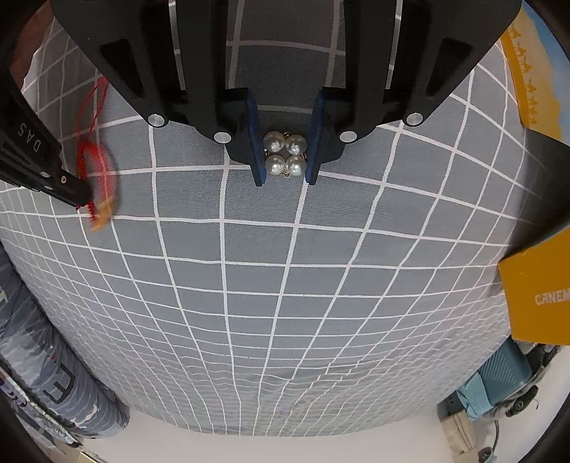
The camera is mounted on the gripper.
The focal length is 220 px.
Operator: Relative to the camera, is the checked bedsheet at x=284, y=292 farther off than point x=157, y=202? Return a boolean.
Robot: true
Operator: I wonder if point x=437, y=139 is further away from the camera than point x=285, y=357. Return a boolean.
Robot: false
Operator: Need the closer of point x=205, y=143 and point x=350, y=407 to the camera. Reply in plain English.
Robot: Weighing point x=205, y=143 against point x=350, y=407 for camera distance, the nearer is point x=205, y=143.
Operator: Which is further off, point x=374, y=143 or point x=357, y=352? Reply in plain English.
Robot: As for point x=374, y=143 and point x=357, y=352, the farther away is point x=357, y=352.
